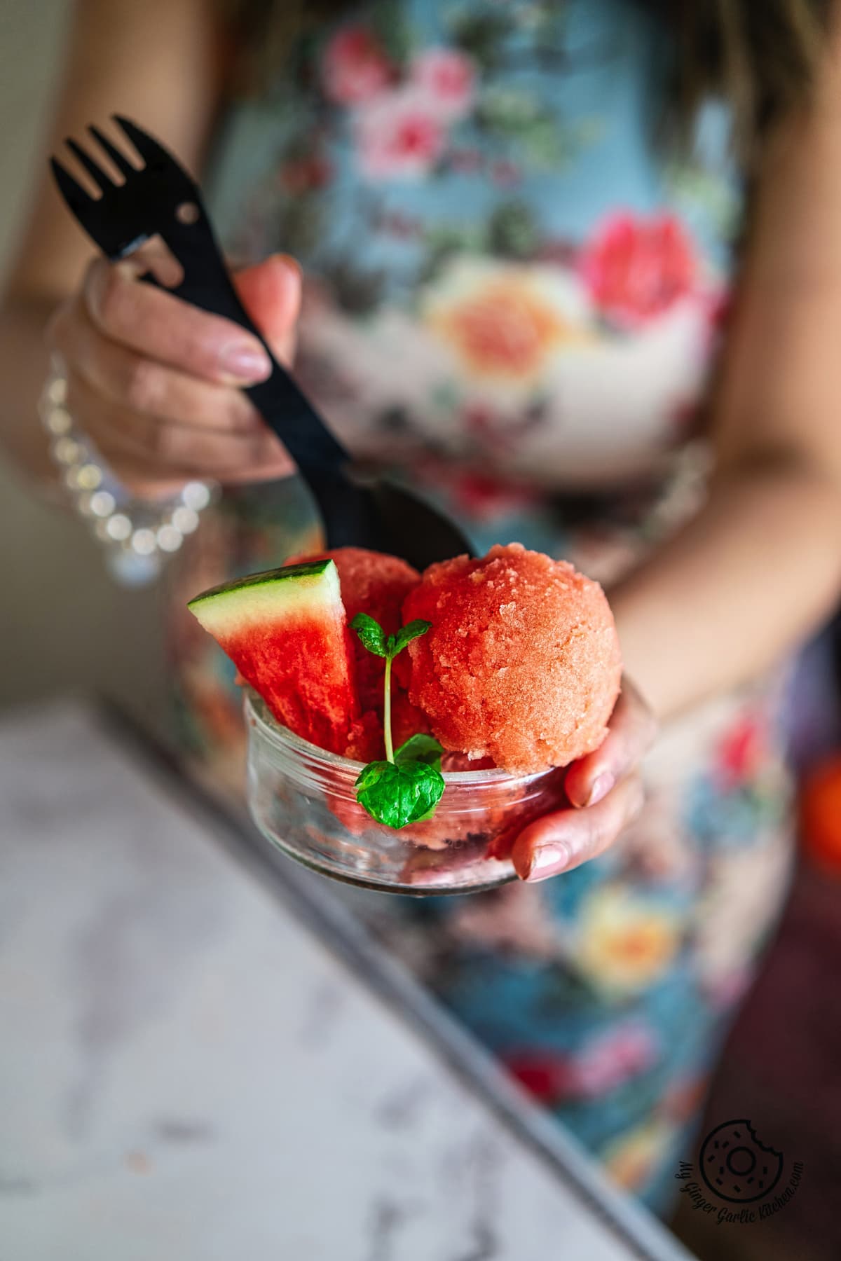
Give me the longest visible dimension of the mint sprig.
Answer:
53 mm
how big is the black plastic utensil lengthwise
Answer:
184 mm
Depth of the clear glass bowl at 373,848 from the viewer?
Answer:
406 mm
